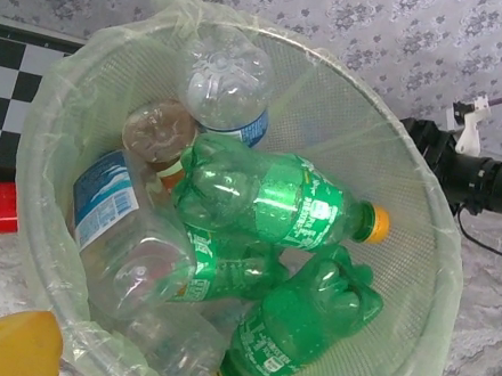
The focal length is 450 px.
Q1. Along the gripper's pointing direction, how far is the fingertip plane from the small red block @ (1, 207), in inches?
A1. Estimated 12.2 in.

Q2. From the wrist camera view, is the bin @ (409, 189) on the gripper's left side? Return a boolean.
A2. False

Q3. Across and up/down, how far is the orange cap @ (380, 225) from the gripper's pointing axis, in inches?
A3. To line the gripper up with the orange cap @ (380, 225) in its own frame, it should move 2.9 in to the right and 4.4 in down.

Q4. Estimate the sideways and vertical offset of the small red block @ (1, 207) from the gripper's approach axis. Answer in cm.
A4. To line the gripper up with the small red block @ (1, 207) in its own frame, it should move 27.8 cm to the left and 15.6 cm down.

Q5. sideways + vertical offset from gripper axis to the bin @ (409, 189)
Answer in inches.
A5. To line the gripper up with the bin @ (409, 189) in its own frame, it should move 3.8 in to the right and 3.5 in down.

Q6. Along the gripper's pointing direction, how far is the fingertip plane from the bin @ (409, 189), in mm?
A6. 228 mm more.

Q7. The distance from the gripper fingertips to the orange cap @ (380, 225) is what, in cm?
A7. About 25.5 cm.

